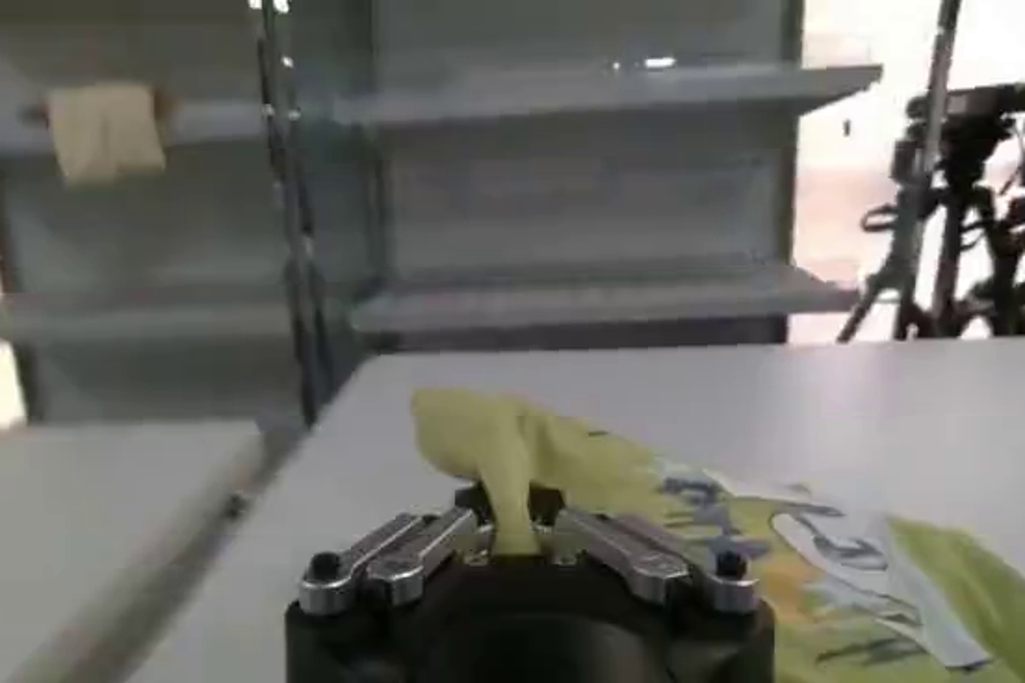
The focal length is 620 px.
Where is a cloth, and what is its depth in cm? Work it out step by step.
Pixel: (104, 128)
Opposite edges: (55, 139), (156, 123)
Apparent size = sqrt((156 - 55)**2 + (139 - 123)**2) = 102 px
Physical size ~ 18.4 cm
Distance = focal length * physical size / apparent size = 620 * 18.4 / 102 = 111.8 cm
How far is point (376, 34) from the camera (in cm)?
136.5
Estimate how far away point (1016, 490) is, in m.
0.344
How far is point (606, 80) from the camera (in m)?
1.004
